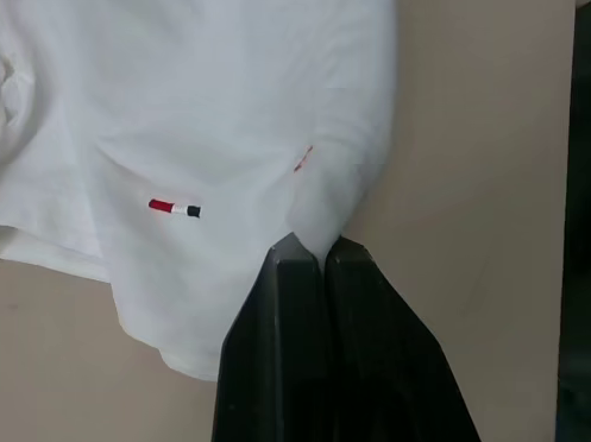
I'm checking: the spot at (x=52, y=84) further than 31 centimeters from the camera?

Nope.

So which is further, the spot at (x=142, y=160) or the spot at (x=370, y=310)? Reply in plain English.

Ranking the spot at (x=142, y=160) and the spot at (x=370, y=310) by depth, the farther comes out as the spot at (x=142, y=160).

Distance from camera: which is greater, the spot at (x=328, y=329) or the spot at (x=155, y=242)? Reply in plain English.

When the spot at (x=328, y=329) and the spot at (x=155, y=242) are compared by camera distance, the farther is the spot at (x=155, y=242).

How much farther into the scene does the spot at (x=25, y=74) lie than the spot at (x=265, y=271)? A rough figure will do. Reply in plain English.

The depth of the spot at (x=25, y=74) minus the depth of the spot at (x=265, y=271) comes out to 11 centimeters.

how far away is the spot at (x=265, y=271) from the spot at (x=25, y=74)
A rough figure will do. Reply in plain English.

Taking depth into account, the spot at (x=25, y=74) and the spot at (x=265, y=271) are 17 centimeters apart.

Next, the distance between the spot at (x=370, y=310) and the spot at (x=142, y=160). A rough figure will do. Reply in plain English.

A string stretched from the spot at (x=370, y=310) to the spot at (x=142, y=160) would measure 13 centimeters.

